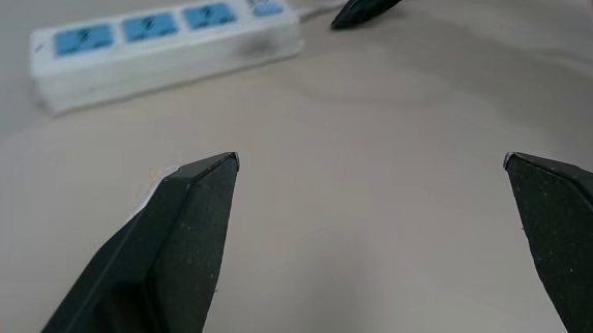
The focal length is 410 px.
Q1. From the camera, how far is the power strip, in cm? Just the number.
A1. 25.4

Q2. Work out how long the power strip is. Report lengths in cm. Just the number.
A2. 17.4

